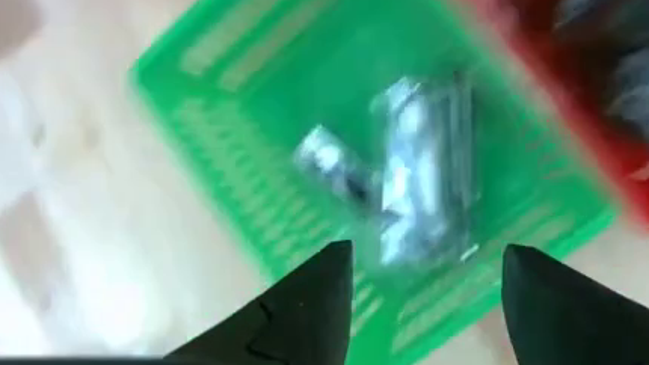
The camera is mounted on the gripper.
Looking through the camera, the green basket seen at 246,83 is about 23.5 cm away.
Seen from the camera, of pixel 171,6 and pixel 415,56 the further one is pixel 171,6.
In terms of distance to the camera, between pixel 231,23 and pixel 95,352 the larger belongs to pixel 95,352.
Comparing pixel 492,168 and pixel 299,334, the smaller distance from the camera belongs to pixel 299,334.
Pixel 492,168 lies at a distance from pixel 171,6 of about 17.9 cm.
